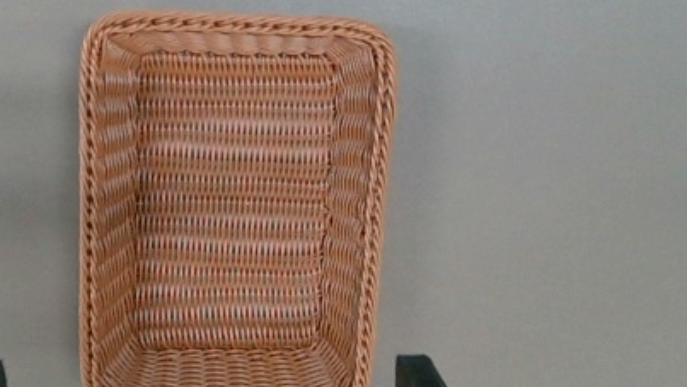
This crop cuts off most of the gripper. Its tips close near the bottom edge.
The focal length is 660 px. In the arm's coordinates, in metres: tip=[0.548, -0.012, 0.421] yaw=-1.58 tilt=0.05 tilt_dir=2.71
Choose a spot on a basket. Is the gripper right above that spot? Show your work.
Basket: at (234, 212)
Spot straight below the gripper: (238, 120)
Offset right in the picture: about -0.004 m
Offset up in the picture: about -0.083 m
Picture right, in the arm's axes = (cos(yaw), sin(yaw)) = (cos(-1.58), sin(-1.58)) = (-0.009, -1.000)
Picture up, in the arm's axes = (-sin(yaw), cos(yaw)) = (1.000, -0.009)
Move = offset right * picture right + offset up * picture up = -0.004 * (-0.009, -1.000) + (-0.083) * (1.000, -0.009) = (-0.083, 0.005) m
Target = tip + move = (0.548, -0.012) + (-0.083, 0.005) = (0.465, -0.007) m
Distance to move = sqrt((-0.083)^2 + 0.005^2) = 0.083 m
Lined up (within 0.02 m)? 0.083 >= 0.02, so no
